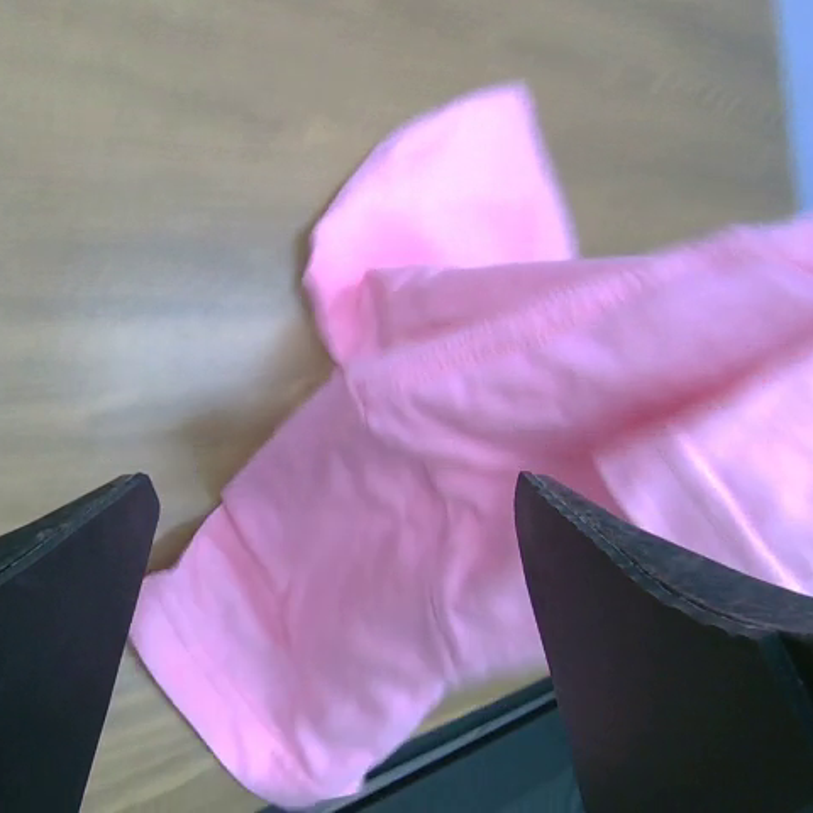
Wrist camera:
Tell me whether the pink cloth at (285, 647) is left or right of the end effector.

left

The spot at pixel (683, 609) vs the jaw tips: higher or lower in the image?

lower

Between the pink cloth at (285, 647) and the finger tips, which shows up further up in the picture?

the finger tips

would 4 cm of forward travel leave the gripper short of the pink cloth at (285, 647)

no

